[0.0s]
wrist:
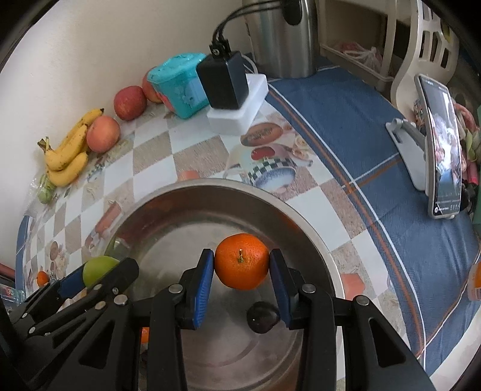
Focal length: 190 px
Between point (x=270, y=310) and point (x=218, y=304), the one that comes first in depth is point (x=270, y=310).
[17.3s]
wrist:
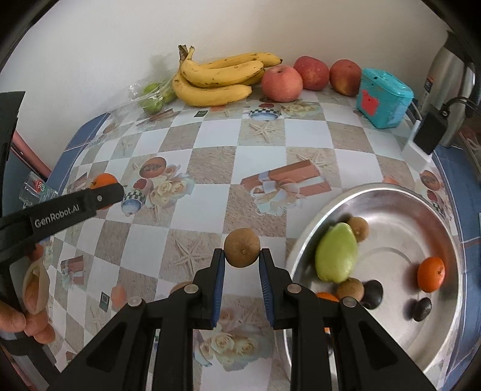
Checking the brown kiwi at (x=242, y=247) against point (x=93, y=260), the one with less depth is the brown kiwi at (x=242, y=247).
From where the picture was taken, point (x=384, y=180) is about 18 cm away.
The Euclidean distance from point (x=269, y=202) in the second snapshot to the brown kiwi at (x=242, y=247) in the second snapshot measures 10 cm.
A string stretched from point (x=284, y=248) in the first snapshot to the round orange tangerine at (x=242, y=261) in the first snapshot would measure 5 cm.
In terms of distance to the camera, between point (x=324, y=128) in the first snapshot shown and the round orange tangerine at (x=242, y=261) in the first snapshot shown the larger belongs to point (x=324, y=128) in the first snapshot shown.
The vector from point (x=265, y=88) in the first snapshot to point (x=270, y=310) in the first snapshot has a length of 28 cm.
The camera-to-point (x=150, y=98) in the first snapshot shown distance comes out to 29 cm.
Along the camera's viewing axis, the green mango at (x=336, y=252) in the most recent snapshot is 13 cm out.
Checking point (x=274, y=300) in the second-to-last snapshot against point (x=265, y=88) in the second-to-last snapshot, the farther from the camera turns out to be point (x=265, y=88) in the second-to-last snapshot.
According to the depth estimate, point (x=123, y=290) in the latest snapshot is 18 cm from the camera.
